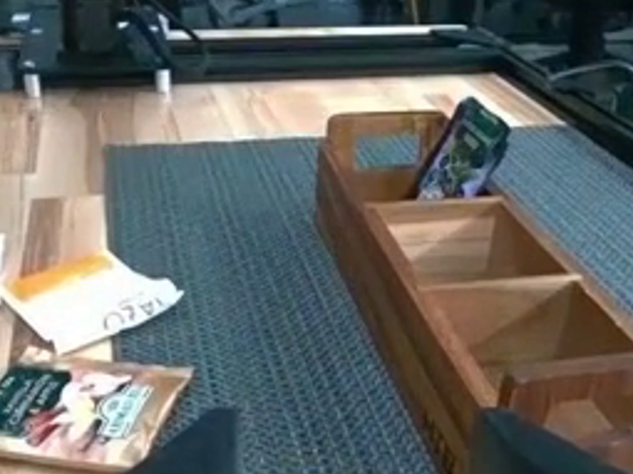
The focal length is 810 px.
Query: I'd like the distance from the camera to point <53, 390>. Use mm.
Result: Approximately 321 millimeters.
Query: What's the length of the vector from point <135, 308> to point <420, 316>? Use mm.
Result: I'd say 147 millimeters.
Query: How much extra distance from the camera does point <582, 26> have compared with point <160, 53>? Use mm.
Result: About 2375 millimeters.
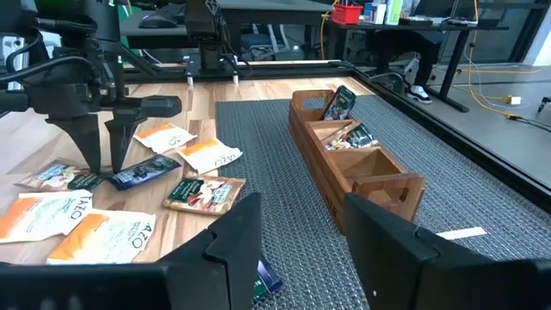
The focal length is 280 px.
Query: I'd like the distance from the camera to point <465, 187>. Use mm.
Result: Approximately 348 millimeters.
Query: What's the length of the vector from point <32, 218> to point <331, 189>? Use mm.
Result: I'd say 306 millimeters.
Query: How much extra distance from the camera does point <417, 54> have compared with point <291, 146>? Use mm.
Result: About 2818 millimeters.
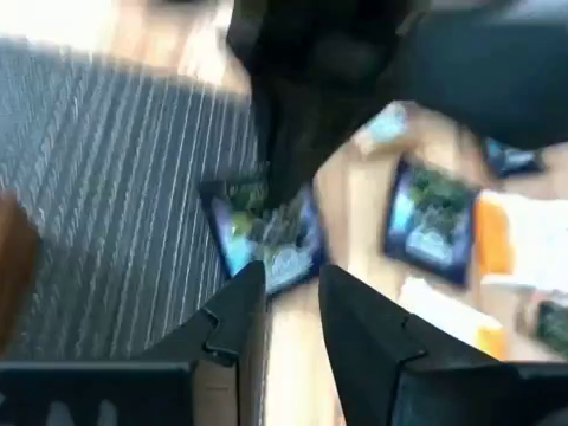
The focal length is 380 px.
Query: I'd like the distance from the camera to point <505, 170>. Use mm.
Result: Approximately 297 millimeters.
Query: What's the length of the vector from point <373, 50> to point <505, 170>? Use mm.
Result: I'd say 227 millimeters.
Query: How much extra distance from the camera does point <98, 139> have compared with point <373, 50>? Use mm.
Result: About 78 millimeters.
